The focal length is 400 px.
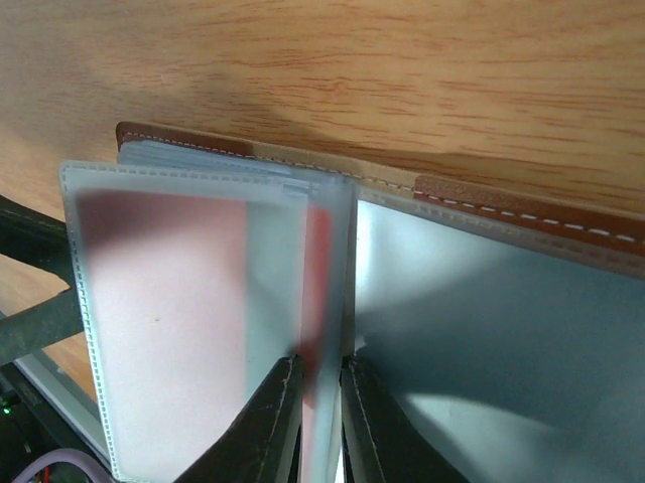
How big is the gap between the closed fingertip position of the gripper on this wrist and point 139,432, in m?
0.063

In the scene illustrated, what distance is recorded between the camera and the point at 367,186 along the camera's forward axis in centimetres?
8.1

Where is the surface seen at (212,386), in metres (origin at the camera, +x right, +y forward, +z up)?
(-0.028, 0.104, -0.039)

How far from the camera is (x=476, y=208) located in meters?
0.070

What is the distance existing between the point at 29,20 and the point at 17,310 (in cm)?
20.8

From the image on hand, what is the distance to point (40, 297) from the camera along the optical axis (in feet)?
0.777

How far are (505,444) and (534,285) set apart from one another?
3.5 centimetres

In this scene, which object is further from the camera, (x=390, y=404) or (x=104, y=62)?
(x=104, y=62)

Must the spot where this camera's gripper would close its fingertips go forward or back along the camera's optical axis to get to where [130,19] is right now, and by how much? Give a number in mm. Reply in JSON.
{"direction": "forward", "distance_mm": 21}

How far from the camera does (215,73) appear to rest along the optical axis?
0.331 feet

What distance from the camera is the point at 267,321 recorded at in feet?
0.310

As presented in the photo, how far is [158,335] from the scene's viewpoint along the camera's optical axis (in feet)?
0.339

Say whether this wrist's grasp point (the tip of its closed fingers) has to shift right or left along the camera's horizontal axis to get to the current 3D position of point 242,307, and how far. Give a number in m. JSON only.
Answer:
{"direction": "left", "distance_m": 0.019}

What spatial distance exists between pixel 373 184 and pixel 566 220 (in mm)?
35

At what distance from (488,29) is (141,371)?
113mm

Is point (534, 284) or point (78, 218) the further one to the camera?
point (78, 218)

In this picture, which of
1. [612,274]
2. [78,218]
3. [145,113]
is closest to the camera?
[612,274]

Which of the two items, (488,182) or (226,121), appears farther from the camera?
(226,121)

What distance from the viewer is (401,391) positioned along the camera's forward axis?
0.294 ft

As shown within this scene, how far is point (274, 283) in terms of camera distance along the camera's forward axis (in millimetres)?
91

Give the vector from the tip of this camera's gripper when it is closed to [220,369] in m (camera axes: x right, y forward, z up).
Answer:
(-0.026, 0.007, 0.000)

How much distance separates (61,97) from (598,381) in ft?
0.625

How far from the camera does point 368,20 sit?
74 mm

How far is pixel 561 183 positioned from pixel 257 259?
0.061 metres

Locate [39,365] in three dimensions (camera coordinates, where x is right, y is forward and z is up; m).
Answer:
(-0.206, 0.289, -0.094)

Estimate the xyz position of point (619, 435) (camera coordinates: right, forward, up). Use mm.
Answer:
(49, 65, -32)

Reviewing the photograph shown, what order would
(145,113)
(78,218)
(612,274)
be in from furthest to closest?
(145,113) → (78,218) → (612,274)
